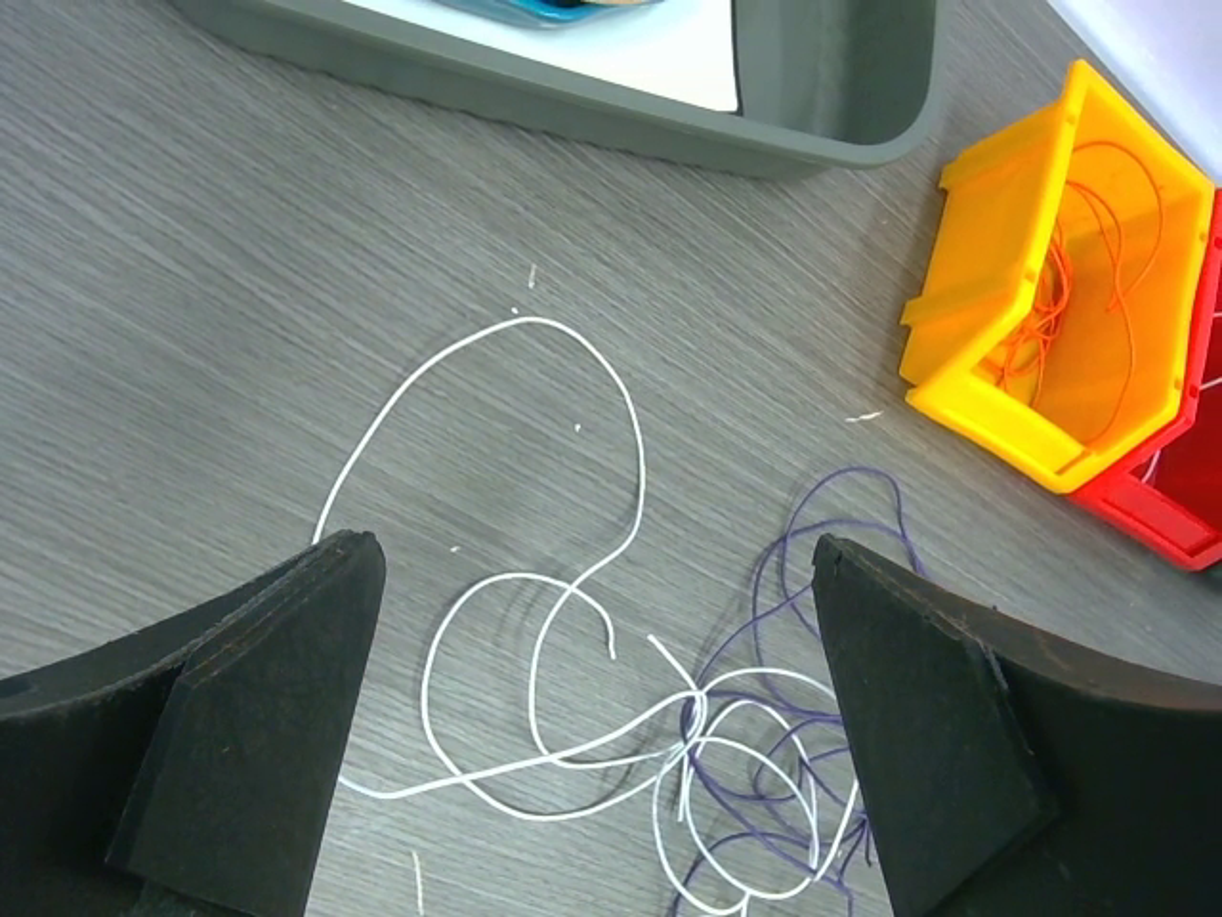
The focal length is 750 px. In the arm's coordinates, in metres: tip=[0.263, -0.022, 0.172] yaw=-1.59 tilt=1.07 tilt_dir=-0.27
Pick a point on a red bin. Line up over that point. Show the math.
Red bin: pixel (1159, 495)
Spot straight below the gripper: (433, 562)
Offset right in the image ≈ 0.384 m
Offset up in the image ≈ 0.034 m
Image right, in the arm's axes = (cos(yaw), sin(yaw)) = (cos(-1.59), sin(-1.59)) = (-0.019, -1.000)
Image up, in the arm's axes = (-sin(yaw), cos(yaw)) = (1.000, -0.019)
Move = offset right × image right + offset up × image up = 0.384 × (-0.019, -1.000) + 0.034 × (1.000, -0.019) = (0.027, -0.385) m
Target = tip + move = (0.263, -0.022) + (0.027, -0.385) = (0.290, -0.407) m
Length of the move = √(0.027² + (-0.385)²) = 0.386 m
Lined up already (within 0.02 m)? 0.386 ≥ 0.02, so no
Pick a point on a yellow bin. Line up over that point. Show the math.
Yellow bin: pixel (1110, 392)
Spot straight below the gripper: (433, 562)
Offset right in the image ≈ 0.342 m
Offset up in the image ≈ 0.088 m
Image right, in the arm's axes = (cos(yaw), sin(yaw)) = (cos(-1.59), sin(-1.59)) = (-0.019, -1.000)
Image up, in the arm's axes = (-sin(yaw), cos(yaw)) = (1.000, -0.019)
Move = offset right × image right + offset up × image up = 0.342 × (-0.019, -1.000) + 0.088 × (1.000, -0.019) = (0.082, -0.344) m
Target = tip + move = (0.263, -0.022) + (0.082, -0.344) = (0.345, -0.366) m
Length of the move = √(0.082² + (-0.344)²) = 0.354 m
Lined up already (within 0.02 m)? 0.354 ≥ 0.02, so no
